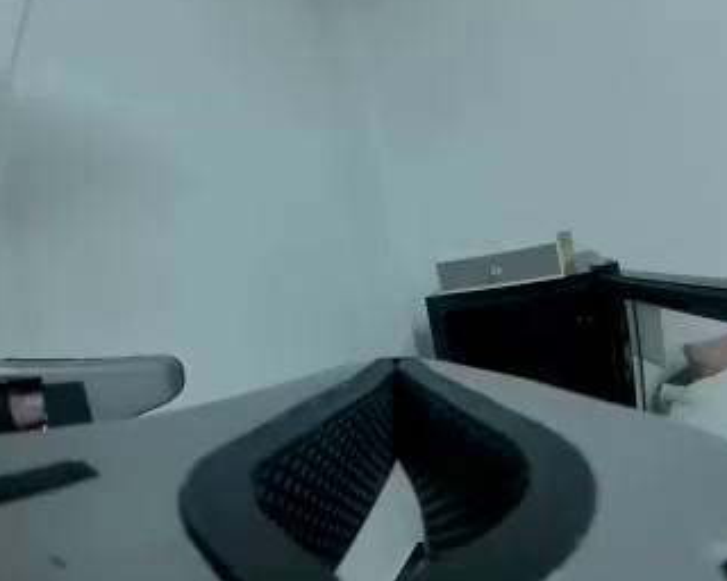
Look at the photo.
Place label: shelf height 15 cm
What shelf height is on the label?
15 cm
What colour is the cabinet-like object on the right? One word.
Black
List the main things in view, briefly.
Pale wall, dark boxy unit, flat grey box, small yellowish item, gripper parts
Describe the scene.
The camera looks past a dark, textured gripper toward a plain, pale blue-grey wall. On the right is a dark boxy unit with a flat grey box and a small yellowish item on top. Part of what looks like a person's arm shows at the right edge.
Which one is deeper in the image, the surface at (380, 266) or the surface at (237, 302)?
the surface at (380, 266)
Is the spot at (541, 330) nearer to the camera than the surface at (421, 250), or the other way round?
the spot at (541, 330)
